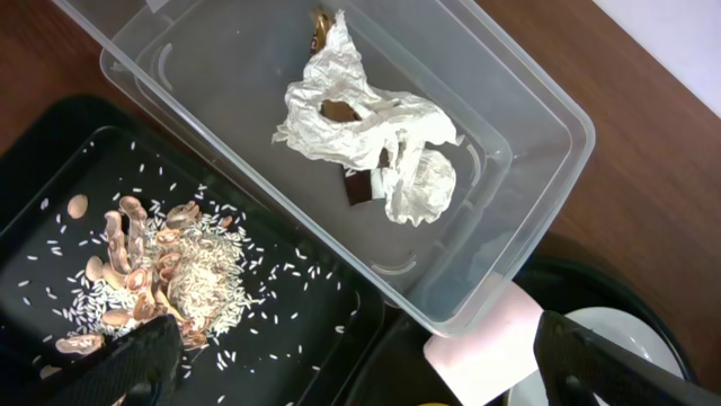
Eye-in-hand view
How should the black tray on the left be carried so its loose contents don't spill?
Keep it level and move slowly

Depth of the spot at column 162, row 320 from the viewer?
8.8 cm

I'd like to know the distance between the spot at column 464, row 369 and the spot at column 91, row 289.
27.9 cm

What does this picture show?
A clear plastic bin with crumpled silvery-white wrapping and brown wrappers sits beside a black tray of scattered rice-like grains and nut shells, with a pink item and a white round dish nearby on a brown wooden surface.

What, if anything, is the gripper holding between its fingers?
The gripper is not holding anything between its fingers.

what is the distance from camera to the spot at column 639, row 138 minus the distance to the spot at column 288, row 60
8.1 cm

